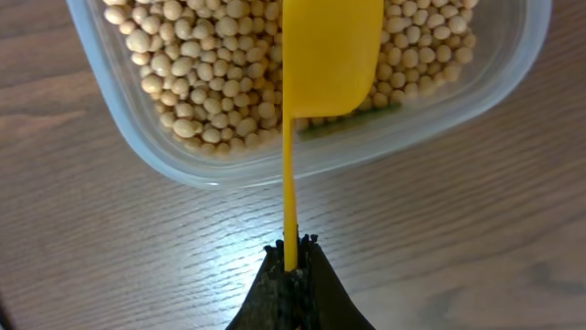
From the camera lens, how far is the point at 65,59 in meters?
0.174

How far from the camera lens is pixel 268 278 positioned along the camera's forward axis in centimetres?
8.0

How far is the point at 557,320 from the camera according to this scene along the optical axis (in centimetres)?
22.2

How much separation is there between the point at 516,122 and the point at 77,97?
0.261 m

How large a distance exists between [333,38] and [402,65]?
0.171 feet

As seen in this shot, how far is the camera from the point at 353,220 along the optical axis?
20.1cm

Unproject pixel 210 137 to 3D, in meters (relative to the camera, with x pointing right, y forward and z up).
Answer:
(-0.033, 0.126, 0.011)

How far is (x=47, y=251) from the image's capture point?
195 millimetres

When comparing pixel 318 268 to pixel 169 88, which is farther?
pixel 169 88

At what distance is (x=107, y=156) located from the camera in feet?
0.610

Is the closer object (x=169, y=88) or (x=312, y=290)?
(x=312, y=290)

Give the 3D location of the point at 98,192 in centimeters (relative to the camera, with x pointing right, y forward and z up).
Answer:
(-11.8, 19.0, -1.7)

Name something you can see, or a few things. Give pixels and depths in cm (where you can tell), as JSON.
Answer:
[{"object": "clear tub", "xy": [529, 35]}, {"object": "yellow scoop", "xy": [329, 45], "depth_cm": 10.1}, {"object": "beans", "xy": [212, 75], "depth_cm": 12.6}]

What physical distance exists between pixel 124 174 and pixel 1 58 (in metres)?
0.092

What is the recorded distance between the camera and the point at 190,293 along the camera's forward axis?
0.206 meters

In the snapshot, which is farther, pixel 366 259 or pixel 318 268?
pixel 366 259

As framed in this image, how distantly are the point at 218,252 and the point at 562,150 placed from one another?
8.82 inches

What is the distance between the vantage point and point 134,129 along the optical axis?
111 mm
